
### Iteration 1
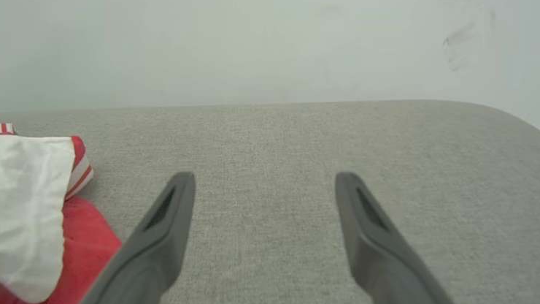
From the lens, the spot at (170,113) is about 0.391 m away.
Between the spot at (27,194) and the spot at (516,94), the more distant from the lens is the spot at (516,94).
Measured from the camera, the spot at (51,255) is 0.148 m away.
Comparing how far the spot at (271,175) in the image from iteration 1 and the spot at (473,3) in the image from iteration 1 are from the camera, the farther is the spot at (473,3) in the image from iteration 1.

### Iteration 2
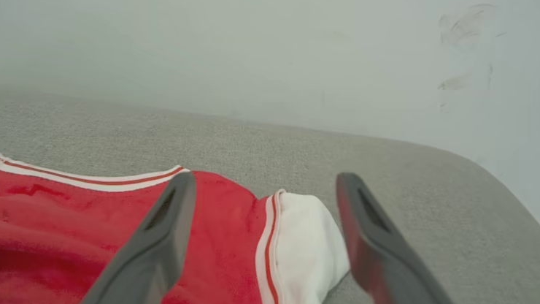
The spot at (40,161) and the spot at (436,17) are 0.538 m apart.

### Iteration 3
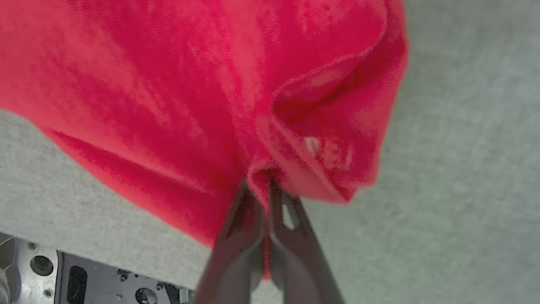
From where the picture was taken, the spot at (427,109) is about 0.107 m away.
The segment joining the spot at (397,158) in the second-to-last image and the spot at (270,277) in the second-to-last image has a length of 0.248 m.
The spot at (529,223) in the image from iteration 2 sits 0.349 m from the camera.
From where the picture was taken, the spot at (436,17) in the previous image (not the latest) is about 0.531 m away.
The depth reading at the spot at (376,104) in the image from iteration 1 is 0.426 m.
